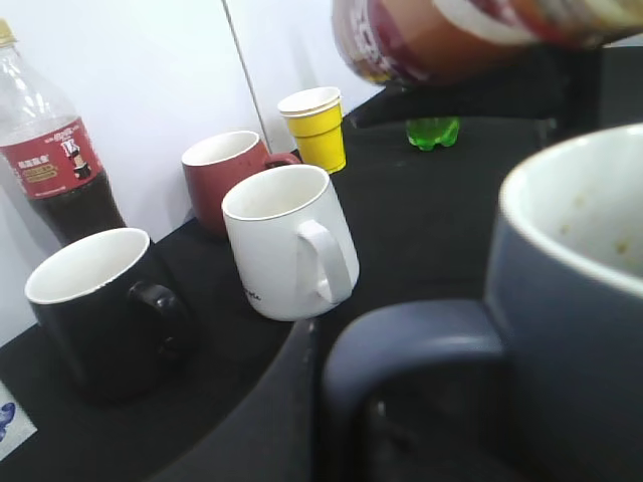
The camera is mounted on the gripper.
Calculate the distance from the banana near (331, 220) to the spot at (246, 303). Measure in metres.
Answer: No banana in this image
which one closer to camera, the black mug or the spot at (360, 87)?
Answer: black mug
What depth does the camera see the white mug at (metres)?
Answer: 0.328
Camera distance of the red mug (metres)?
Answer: 0.454
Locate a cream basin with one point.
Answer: Cream basin not visible
